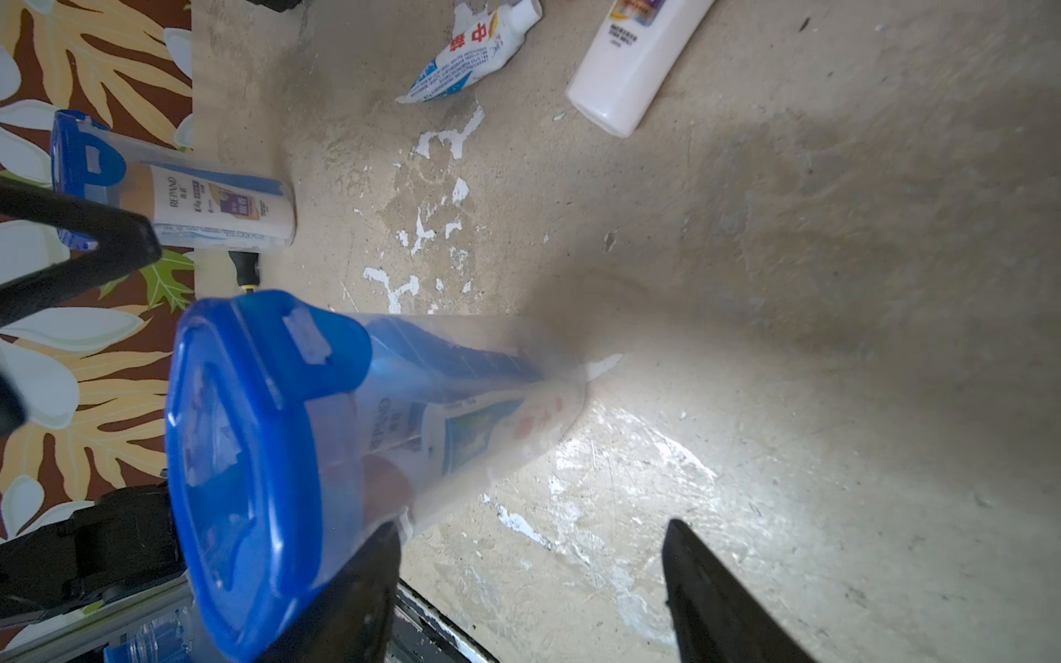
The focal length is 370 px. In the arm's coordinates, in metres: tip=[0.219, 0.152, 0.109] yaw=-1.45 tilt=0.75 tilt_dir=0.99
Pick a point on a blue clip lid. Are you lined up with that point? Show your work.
Blue clip lid: at (267, 353)
Spot straight below the gripper: (654, 443)
Offset right in the picture ≈ -0.044 m
Offset up in the picture ≈ 0.046 m
Picture right, in the arm's axes = (cos(yaw), sin(yaw)) = (cos(-1.45), sin(-1.45)) = (0.121, -0.993)
Picture up, in the arm's axes = (-sin(yaw), cos(yaw)) = (0.993, 0.121)
Move = offset right × picture right + offset up × picture up = -0.044 × (0.121, -0.993) + 0.046 × (0.993, 0.121) = (0.040, 0.049) m
Target = tip + move = (0.219, 0.152) + (0.040, 0.049) = (0.259, 0.201) m
Length of the move = √(0.040² + 0.049²) = 0.063 m
Lined up (within 0.02 m)? 0.063 ≥ 0.02, so no
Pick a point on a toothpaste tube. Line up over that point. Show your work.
Toothpaste tube: at (481, 49)
Spot straight below the gripper: (654, 443)
Offset right in the picture ≈ -0.093 m
Offset up in the picture ≈ 0.201 m
Picture right, in the arm's axes = (cos(yaw), sin(yaw)) = (cos(-1.45), sin(-1.45)) = (0.121, -0.993)
Picture up, in the arm's axes = (-sin(yaw), cos(yaw)) = (0.993, 0.121)
Move = offset right × picture right + offset up × picture up = -0.093 × (0.121, -0.993) + 0.201 × (0.993, 0.121) = (0.188, 0.117) m
Target = tip + move = (0.219, 0.152) + (0.188, 0.117) = (0.407, 0.269) m
Length of the move = √(0.188² + 0.117²) = 0.221 m
Lined up already (within 0.02 m)? 0.221 ≥ 0.02, so no
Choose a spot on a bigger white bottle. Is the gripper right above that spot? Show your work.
Bigger white bottle: at (646, 29)
Spot straight below the gripper: (654, 443)
Offset right in the picture ≈ 0.006 m (measured in the arm's xy plane; from this camera angle, the point appears left of the landing spot)
Offset up in the picture ≈ 0.161 m
Picture right, in the arm's axes = (cos(yaw), sin(yaw)) = (cos(-1.45), sin(-1.45)) = (0.121, -0.993)
Picture up, in the arm's axes = (-sin(yaw), cos(yaw)) = (0.993, 0.121)
Move = offset right × picture right + offset up × picture up = 0.006 × (0.121, -0.993) + 0.161 × (0.993, 0.121) = (0.161, 0.014) m
Target = tip + move = (0.219, 0.152) + (0.161, 0.014) = (0.380, 0.166) m
Length of the move = √(0.161² + 0.014²) = 0.162 m
Lined up (within 0.02 m)? 0.162 ≥ 0.02, so no
